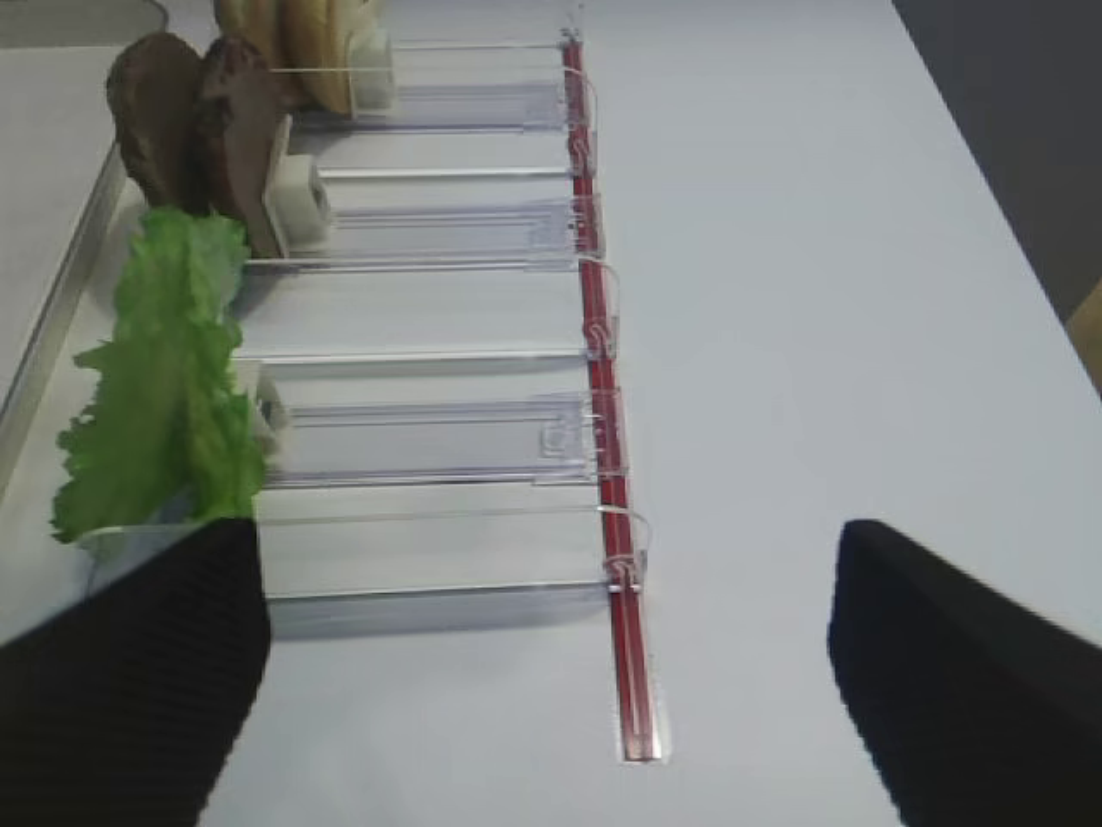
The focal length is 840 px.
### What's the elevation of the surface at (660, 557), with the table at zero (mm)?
0 mm

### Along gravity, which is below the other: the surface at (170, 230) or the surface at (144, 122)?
The surface at (144, 122)

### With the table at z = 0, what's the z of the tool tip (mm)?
170 mm

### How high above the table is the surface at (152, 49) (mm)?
92 mm

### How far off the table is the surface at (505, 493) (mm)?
0 mm

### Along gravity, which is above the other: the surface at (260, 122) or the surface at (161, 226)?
The surface at (161, 226)

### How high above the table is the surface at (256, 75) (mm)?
82 mm

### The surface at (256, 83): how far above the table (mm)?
80 mm

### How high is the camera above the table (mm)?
284 mm

